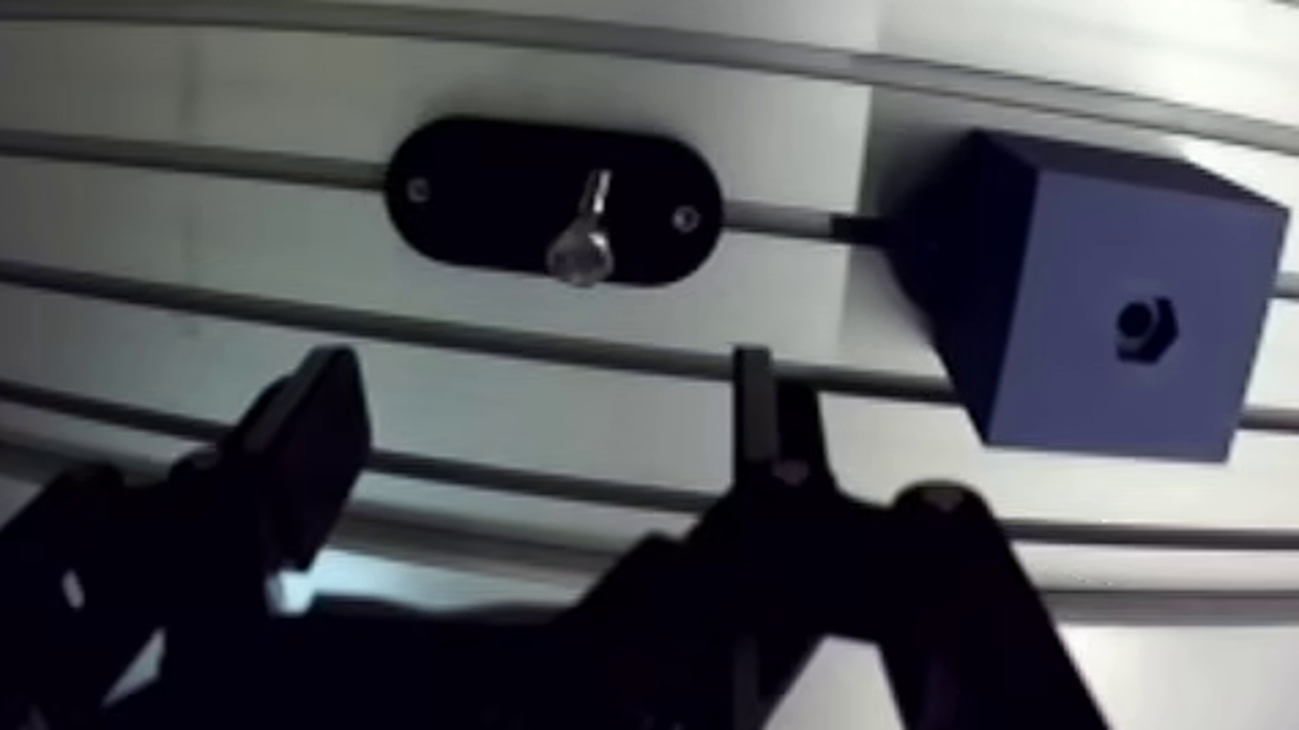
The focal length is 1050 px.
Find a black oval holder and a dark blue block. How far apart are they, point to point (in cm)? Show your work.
Black oval holder: at (488, 176), depth ≈ 30.8 cm
Dark blue block: at (1081, 250), depth ≈ 25.3 cm
Difference across the image ≈ 16.2 cm
Depth difference = 30.8 - 25.3 = 5.5 cm
Total distance = √(difference across the image² + depth difference²) = √(16.2² + 5.5²) = 17.1 cm
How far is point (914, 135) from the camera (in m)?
0.316
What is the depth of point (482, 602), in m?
0.349
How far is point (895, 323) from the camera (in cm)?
33.2
